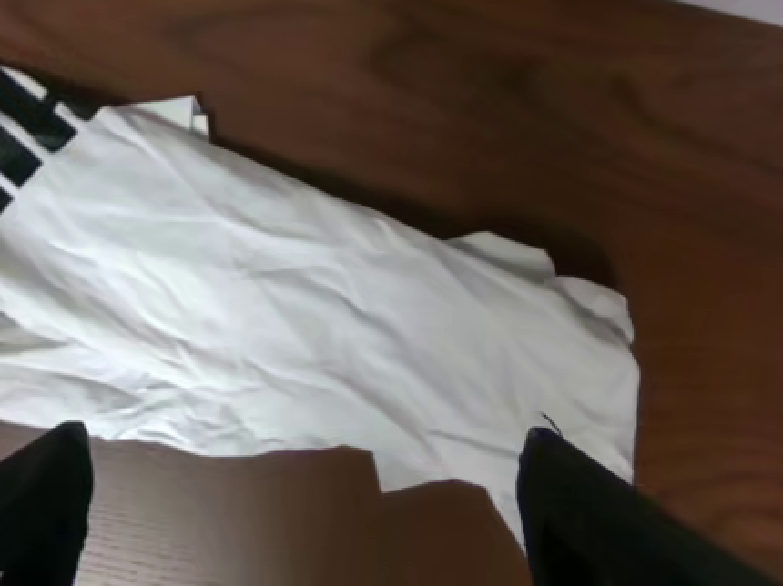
### Side of the T-shirt at [223, 295] with respect to the end effector: left or right?
Looks like left.

### Depth to the T-shirt at [223, 295], please. Report lengths in inches. No need to be exact.
14 inches.

